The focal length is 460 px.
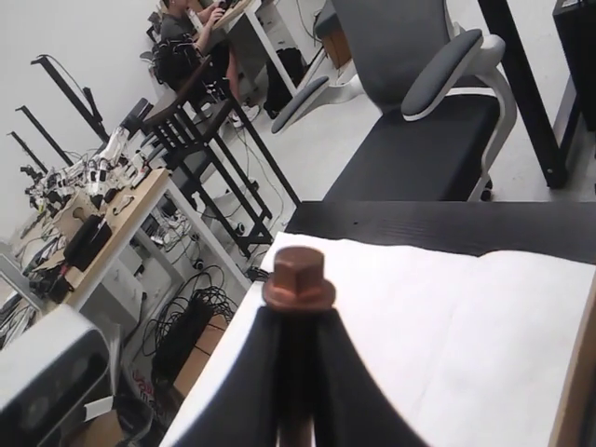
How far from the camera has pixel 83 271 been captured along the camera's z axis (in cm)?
123.9

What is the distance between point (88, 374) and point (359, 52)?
52.67 inches

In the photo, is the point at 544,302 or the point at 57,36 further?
the point at 57,36

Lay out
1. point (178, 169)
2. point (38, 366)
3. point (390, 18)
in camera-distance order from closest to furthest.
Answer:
point (38, 366) → point (390, 18) → point (178, 169)

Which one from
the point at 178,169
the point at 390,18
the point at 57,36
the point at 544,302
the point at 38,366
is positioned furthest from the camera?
the point at 57,36

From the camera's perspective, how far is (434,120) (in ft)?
3.967

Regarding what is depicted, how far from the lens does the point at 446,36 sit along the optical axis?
1.168m

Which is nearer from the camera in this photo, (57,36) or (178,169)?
(178,169)

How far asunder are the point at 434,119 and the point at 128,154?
3.482 feet

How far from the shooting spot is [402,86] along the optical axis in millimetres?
1332

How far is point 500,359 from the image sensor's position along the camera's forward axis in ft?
1.202

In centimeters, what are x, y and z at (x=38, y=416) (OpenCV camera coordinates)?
(-9.6, 8.0, 17.1)

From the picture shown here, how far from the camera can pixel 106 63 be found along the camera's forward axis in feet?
10.160

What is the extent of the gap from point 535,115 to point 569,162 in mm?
254

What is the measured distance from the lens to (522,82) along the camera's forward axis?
48.30 inches

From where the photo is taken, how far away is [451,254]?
1.554ft

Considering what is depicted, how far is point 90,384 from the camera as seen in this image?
0.189 metres

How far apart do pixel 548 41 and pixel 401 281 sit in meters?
1.942

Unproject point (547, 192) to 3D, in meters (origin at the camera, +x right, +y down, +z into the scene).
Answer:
(0.765, -0.034, 1.395)

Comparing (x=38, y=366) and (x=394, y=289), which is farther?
(x=394, y=289)

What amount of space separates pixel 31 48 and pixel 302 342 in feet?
10.923

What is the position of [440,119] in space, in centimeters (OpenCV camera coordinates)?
(38.0, -22.0, 119.4)

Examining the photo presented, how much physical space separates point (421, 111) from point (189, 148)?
1.115 m
